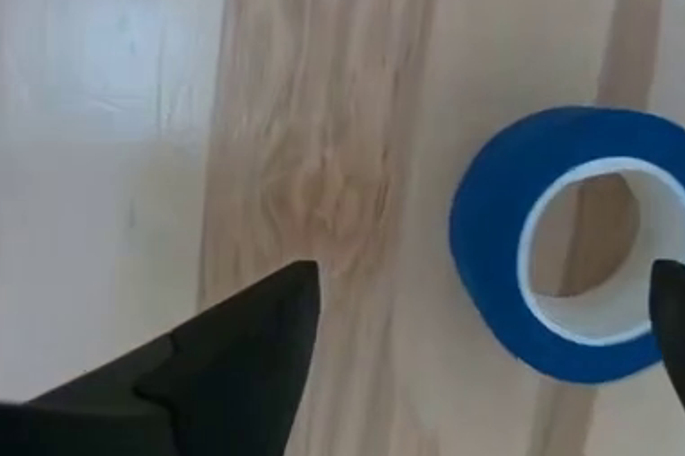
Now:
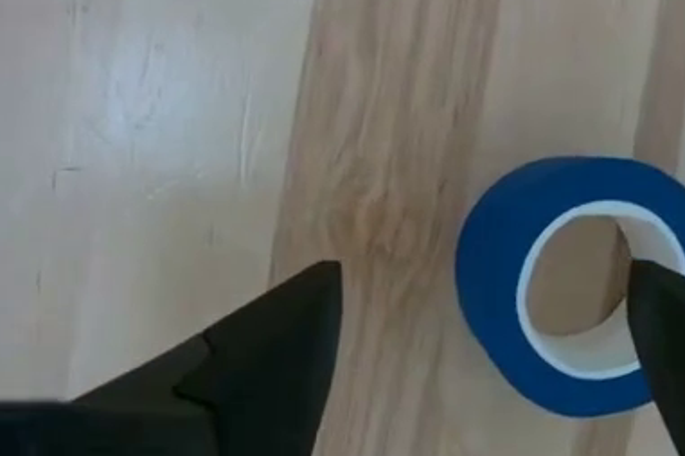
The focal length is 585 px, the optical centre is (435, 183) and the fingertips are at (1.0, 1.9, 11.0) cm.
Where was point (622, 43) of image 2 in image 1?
out of view
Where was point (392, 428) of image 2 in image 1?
[342, 409]
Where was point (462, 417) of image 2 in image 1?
[418, 391]
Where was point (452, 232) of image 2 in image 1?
[399, 201]
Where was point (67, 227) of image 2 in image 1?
out of view
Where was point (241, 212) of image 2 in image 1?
[165, 191]
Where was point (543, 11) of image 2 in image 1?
out of view
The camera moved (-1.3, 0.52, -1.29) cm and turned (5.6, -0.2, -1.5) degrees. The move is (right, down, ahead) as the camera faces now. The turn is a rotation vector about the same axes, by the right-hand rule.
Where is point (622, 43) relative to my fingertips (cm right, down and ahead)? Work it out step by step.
Match in image 1: out of view, so can't triangulate
Depth: about 15.7 cm
Right of the camera = (x - centre x) * depth / focal length = (622 - 435) * 15.7 / 585 = 5.0 cm
Down from the camera = (y - centre y) * depth / focal length = (43 - 183) * 15.7 / 585 = -3.8 cm
From the fingertips = (right, down, depth) - fingertips = (5.0, -3.8, 15.7) - (1.0, 1.9, 11.0) = (4.0, -5.7, 4.7) cm
Would closing now pinch that exact spot? no
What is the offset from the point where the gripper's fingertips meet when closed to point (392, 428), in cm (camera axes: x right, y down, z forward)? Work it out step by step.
Match in image 1: (342, 409)
Lens distortion: small
Without the rotation = (342, 409) rotated by (-5.6, 0.2, 1.5) degrees = (333, 475)
Disparity in x = 333 - 392 = -59 px
Pixels from centre = 333 - 435 = -102 px
Depth = (focal length * move right - pixels from centre * move ahead) / disparity = (585 * (-1.3) - (-102) * (-1.29)) / (-59) = (-760.5 - 131.58) / (-59) = -892.08 / (-59) = 15.1 cm
Right of the camera = (x - centre x) * depth / focal length = (392 - 435) * 15.1 / 585 = -1.1 cm
Down from the camera = (y - centre y) * depth / focal length = (428 - 183) * 15.1 / 585 = 6.3 cm
From the fingertips = (right, down, depth) - fingertips = (-1.1, 6.3, 15.1) - (1.0, 1.9, 11.0) = (-2.1, 4.4, 4.1) cm
Would closing now pinch that exact spot? no
